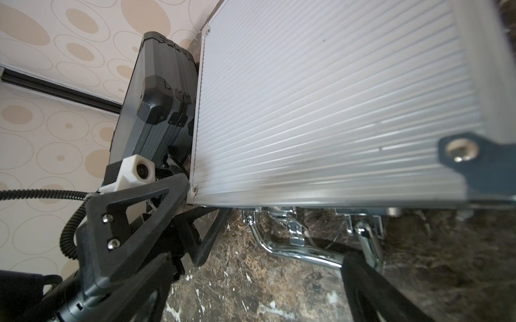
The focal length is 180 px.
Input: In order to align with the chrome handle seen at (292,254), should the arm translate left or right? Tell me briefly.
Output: Confirmed: right.
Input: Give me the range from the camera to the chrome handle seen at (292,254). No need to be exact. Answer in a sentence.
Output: I'd say 15 centimeters.
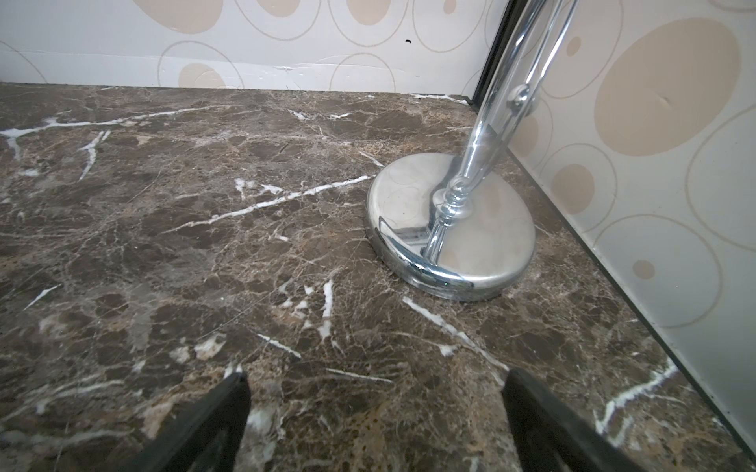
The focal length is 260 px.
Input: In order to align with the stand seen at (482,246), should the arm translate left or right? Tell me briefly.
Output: Confirmed: right.
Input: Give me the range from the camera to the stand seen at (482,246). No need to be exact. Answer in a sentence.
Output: I'd say 20 centimeters.
